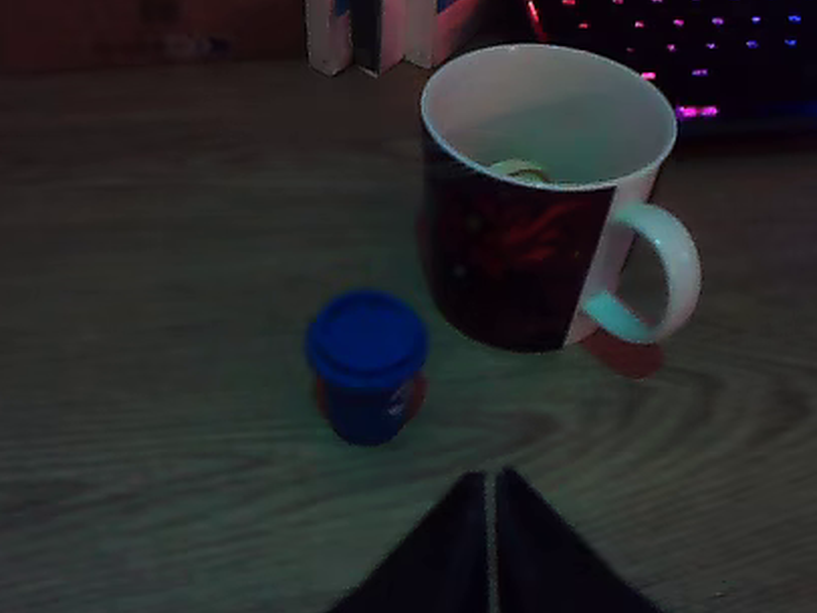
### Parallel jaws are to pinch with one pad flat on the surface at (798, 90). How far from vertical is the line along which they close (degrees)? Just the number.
32

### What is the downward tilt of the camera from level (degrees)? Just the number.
46

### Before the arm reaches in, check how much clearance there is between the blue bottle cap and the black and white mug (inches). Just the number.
1.2

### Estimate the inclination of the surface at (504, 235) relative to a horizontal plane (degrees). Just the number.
85

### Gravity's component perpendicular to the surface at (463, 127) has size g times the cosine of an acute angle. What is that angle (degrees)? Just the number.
80

